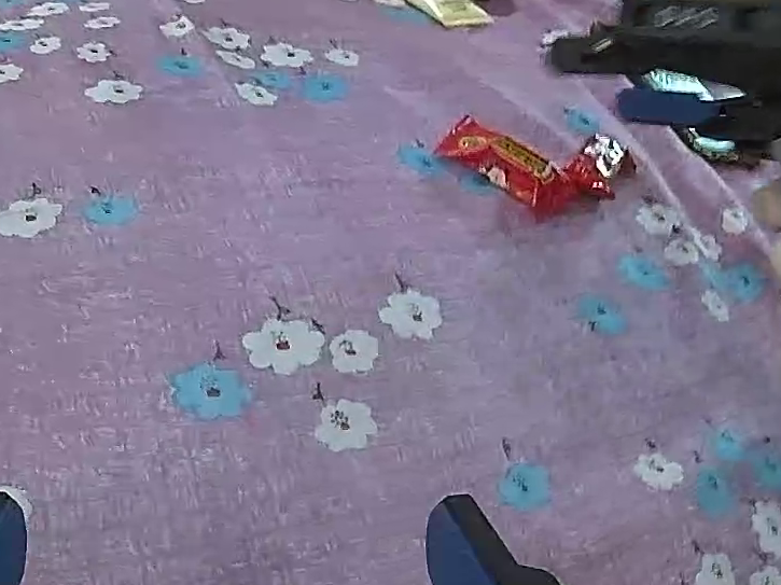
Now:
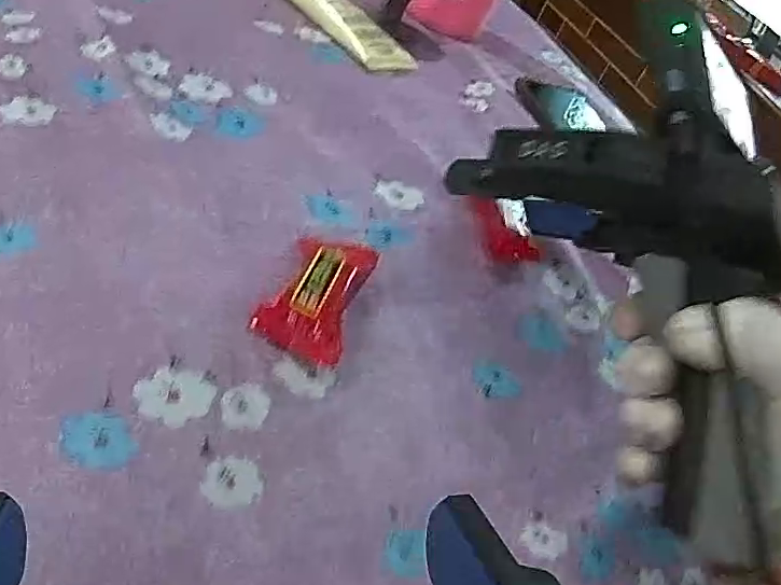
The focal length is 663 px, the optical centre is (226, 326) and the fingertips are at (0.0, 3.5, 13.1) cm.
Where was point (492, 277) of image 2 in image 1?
[588, 217]
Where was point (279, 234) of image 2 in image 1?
[373, 187]
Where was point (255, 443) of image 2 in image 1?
[367, 386]
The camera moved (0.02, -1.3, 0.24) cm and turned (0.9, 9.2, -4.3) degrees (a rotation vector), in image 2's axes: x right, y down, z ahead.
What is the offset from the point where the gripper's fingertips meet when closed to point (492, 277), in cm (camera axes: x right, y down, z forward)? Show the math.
In image 1: (588, 217)
Lens distortion: too large to triangulate
Depth ~ 30.6 cm
Right of the camera ~ 13.1 cm
Down from the camera ~ -2.4 cm
Offset = (right, down, depth) - fingertips = (13.1, -2.4, 30.6) - (0.0, 3.5, 13.1) = (13.1, -5.9, 17.5) cm
Between the fingers? no
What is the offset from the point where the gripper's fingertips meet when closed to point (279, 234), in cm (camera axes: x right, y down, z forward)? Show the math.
In image 1: (373, 187)
Lens distortion: too large to triangulate
Depth ~ 28.2 cm
Right of the camera = (x - centre x) * depth / focal length = (279 - 226) * 28.2 / 663 = 2.3 cm
Down from the camera = (y - centre y) * depth / focal length = (234 - 326) * 28.2 / 663 = -3.9 cm
Offset = (right, down, depth) - fingertips = (2.3, -3.9, 28.2) - (0.0, 3.5, 13.1) = (2.3, -7.4, 15.1) cm
Between the fingers? no
